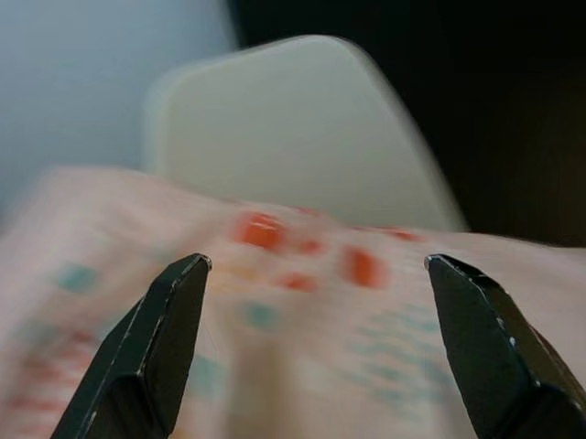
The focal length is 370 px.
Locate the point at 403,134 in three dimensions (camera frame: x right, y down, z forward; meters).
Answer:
(0.114, -0.089, 0.397)

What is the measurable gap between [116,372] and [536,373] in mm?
75

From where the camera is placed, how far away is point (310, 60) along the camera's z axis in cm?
38.7

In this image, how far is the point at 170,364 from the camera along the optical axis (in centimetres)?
8.0

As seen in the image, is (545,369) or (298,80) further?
(298,80)

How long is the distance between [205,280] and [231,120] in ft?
0.95

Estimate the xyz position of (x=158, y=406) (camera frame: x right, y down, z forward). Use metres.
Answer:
(-0.027, 0.037, 0.073)

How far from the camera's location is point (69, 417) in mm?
60

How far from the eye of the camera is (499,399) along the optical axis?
0.07 metres

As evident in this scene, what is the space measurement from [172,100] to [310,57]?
14.7cm

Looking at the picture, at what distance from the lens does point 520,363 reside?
6.9 cm

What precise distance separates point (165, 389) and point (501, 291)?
7.7cm

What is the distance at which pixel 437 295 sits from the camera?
109mm

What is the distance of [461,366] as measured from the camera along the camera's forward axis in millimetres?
92

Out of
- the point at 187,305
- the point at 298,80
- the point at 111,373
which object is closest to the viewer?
the point at 111,373

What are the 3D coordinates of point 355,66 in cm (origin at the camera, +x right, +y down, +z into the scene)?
(6.3, -16.1, 39.3)

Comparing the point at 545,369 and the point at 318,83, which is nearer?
the point at 545,369

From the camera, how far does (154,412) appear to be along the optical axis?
7.2 cm

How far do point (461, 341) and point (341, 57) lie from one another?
360mm

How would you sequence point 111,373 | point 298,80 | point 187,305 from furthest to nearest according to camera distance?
point 298,80 → point 187,305 → point 111,373

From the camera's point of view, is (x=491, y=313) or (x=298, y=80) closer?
(x=491, y=313)

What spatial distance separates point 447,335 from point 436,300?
0.44 inches

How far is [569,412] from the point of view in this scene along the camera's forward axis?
0.209ft
